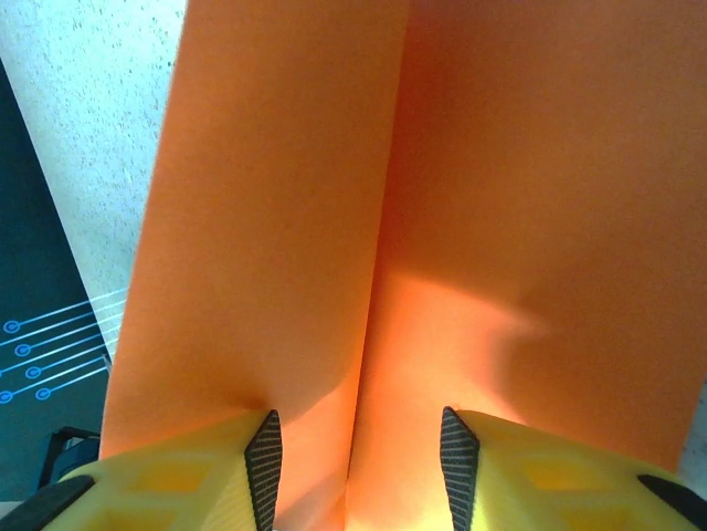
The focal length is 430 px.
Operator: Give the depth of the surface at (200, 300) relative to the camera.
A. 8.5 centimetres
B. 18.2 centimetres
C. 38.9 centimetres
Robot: A.
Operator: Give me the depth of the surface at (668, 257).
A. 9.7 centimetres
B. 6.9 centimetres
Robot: B.
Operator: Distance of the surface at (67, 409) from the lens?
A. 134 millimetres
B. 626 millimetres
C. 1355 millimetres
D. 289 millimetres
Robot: B.
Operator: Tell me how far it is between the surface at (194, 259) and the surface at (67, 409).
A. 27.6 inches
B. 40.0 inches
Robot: A.
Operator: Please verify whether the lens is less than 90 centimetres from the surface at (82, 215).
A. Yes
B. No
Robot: A.
